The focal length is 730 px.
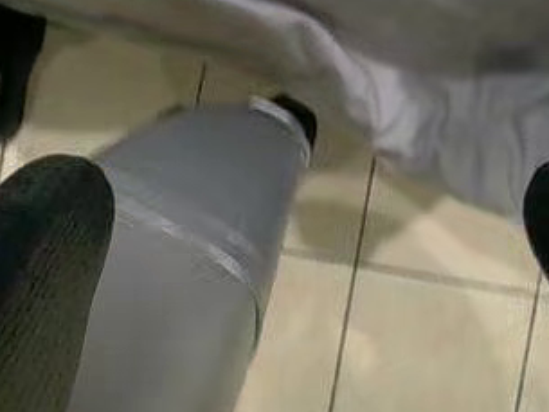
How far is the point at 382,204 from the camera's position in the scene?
0.725 meters

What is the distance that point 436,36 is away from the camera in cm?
39.3

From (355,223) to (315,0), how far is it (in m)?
0.384

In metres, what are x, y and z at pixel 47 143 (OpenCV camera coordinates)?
(-0.230, -0.064, 0.735)

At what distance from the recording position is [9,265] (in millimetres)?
71

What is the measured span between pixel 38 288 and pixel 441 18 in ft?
1.079

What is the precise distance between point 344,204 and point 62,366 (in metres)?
0.648

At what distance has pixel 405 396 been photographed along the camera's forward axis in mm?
741

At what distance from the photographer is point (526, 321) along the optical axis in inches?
28.92

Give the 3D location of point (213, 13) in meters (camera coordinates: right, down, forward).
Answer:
(-0.033, -0.104, 0.384)

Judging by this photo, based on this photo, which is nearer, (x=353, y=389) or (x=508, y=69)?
(x=508, y=69)

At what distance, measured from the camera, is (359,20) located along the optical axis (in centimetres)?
38.7

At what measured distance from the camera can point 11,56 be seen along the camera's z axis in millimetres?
694

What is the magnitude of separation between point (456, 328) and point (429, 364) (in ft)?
0.147

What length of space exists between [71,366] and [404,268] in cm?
66.1

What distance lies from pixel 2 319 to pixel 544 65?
1.260 feet

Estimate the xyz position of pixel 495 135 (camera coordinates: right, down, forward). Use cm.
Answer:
(13.0, -4.1, 41.9)

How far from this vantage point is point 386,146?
1.536ft

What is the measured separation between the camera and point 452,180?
0.450 m
